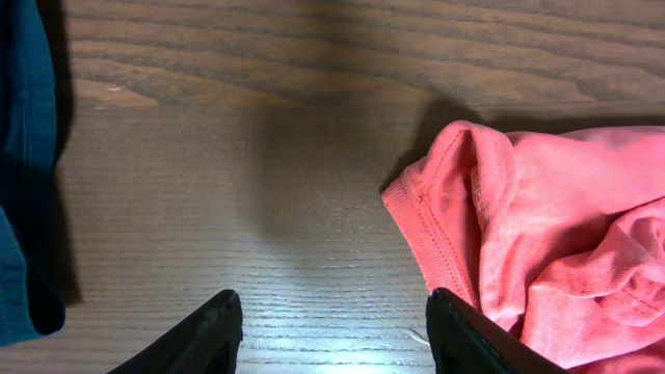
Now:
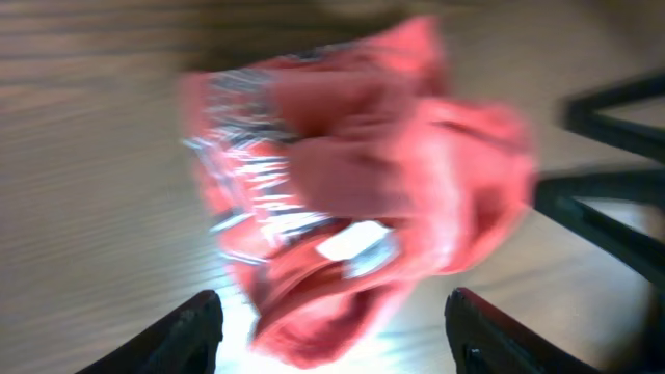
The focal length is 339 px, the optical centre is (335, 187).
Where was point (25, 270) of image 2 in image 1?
[325, 278]
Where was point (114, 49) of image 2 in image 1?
[488, 63]
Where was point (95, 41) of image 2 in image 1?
[472, 51]
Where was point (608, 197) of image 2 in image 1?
moved
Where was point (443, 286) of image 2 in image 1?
out of view
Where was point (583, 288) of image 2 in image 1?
out of view
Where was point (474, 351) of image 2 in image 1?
on the gripper
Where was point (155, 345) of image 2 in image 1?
on the gripper
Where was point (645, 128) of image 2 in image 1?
out of view
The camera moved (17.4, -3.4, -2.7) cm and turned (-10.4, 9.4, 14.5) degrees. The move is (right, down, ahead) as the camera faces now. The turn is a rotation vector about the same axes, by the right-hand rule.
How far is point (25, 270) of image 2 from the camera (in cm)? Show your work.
Match in image 1: (325, 278)
Lens distortion: small
Without the rotation = (325, 278) rotated by (10.4, -9.4, -14.5) degrees = (285, 222)
Shift in x = 285 - 25 = 260 px
Pixels from centre = 285 - 335 = -50 px
Depth = (focal length × move right - pixels from centre × move ahead) / shift = (339 × 17.4 - (-50) × (-2.7)) / 260 = (5898.6 - 135) / 260 = 5763.6 / 260 = 22.2 cm
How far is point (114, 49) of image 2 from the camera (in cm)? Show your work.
Match in image 1: (488, 63)
Lens distortion: small
Without the rotation = (488, 63) rotated by (10.4, -9.4, -14.5) degrees = (392, -33)
Shift in x = 392 - 114 = 278 px
Pixels from centre = 392 - 335 = 57 px
Depth = (focal length × move right - pixels from centre × move ahead) / shift = (339 × 17.4 - 57 × (-2.7)) / 278 = (5898.6 - (-153.9)) / 278 = 6052.5 / 278 = 21.8 cm
